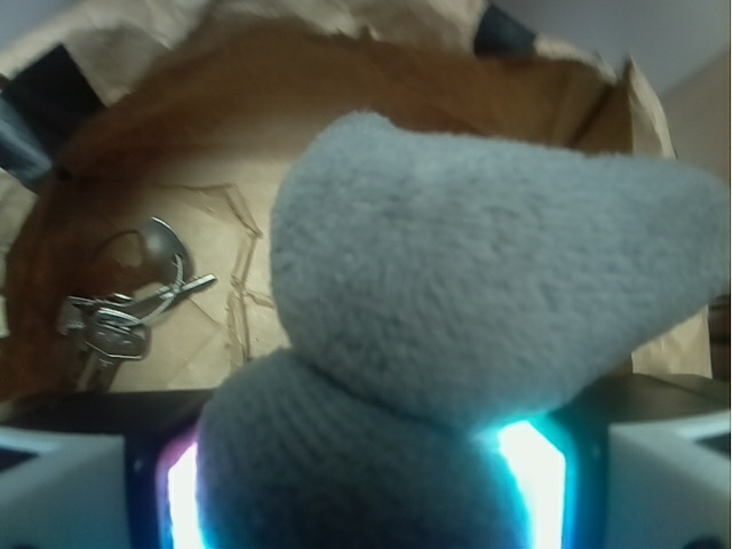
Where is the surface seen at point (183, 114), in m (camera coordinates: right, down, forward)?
(-0.078, -0.078, 0.175)

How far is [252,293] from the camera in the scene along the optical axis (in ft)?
0.623

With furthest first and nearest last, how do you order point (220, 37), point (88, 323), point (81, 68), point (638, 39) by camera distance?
point (638, 39) → point (88, 323) → point (220, 37) → point (81, 68)

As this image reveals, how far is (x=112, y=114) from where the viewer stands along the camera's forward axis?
15.7 centimetres

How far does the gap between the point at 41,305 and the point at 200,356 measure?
0.259ft

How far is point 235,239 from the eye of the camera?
0.193 m

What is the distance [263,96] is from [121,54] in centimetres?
7.1

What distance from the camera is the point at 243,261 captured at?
19.2cm

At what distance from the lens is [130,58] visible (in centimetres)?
12.0

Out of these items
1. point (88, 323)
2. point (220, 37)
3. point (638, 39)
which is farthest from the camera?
point (638, 39)

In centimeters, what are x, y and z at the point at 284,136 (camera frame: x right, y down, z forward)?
(-3.3, -7.4, 19.5)

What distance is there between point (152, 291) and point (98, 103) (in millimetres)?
93

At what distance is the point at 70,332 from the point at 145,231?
0.196 ft

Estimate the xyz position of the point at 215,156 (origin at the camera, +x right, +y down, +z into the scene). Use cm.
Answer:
(-6.9, -6.4, 19.3)

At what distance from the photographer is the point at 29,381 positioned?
162 mm

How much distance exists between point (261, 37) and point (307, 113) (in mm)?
47

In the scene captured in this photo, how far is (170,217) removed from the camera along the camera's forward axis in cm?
19.0

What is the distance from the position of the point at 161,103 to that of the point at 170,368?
0.123 m

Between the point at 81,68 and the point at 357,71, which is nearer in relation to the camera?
the point at 81,68

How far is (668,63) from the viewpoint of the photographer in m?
0.251

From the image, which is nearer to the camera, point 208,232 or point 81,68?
point 81,68

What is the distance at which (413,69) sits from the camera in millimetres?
174
